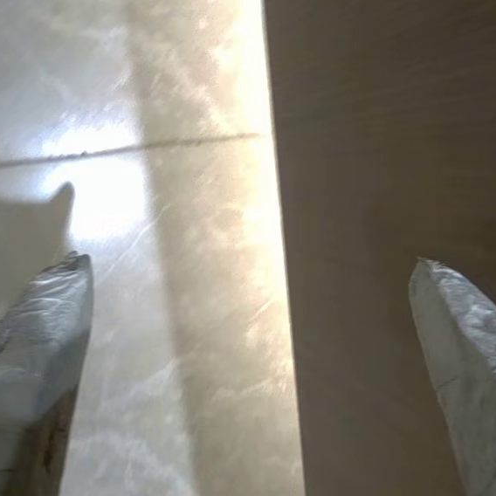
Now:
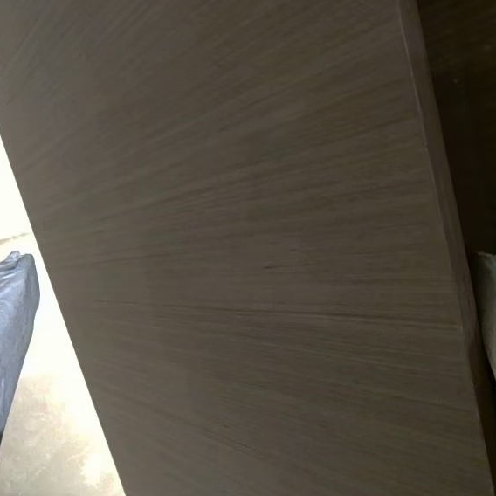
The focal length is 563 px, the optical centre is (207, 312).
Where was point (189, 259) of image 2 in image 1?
[403, 151]
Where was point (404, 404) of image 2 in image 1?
out of view
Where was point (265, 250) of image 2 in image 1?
[457, 146]
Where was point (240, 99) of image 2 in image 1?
[466, 56]
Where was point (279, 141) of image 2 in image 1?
[482, 83]
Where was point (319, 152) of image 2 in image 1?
out of view
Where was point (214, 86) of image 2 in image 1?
[451, 46]
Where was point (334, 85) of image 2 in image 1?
out of view
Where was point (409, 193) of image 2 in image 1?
out of view
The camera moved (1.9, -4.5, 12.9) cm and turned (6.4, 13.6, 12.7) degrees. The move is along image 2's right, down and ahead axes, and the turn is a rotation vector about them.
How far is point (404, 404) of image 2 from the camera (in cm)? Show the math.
Match in image 1: out of view, so can't triangulate
Depth by eye ≈ 12.1 cm
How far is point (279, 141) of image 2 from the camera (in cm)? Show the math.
Match in image 1: (482, 83)
Lens distortion: small
Without the rotation = (482, 83) rotated by (-6.4, -13.6, -12.7) degrees = (282, 132)
Parallax in y = 132 - 141 = -9 px, too small to triangulate
Depth by eye ≈ 12.5 cm
